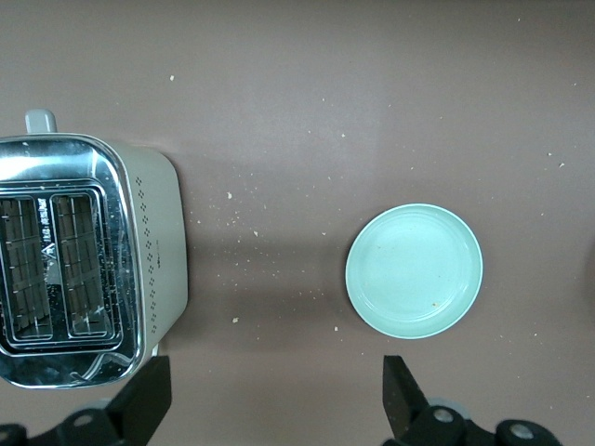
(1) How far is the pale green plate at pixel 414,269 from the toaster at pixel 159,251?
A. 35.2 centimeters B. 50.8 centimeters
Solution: A
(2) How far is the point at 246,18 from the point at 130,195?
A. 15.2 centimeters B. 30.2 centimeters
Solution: B
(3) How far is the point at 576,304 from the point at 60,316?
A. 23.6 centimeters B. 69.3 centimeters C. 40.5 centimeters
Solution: B
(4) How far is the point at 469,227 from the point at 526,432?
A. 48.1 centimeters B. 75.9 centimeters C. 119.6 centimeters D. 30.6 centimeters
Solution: A
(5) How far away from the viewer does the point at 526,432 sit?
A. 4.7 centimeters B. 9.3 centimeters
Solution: B
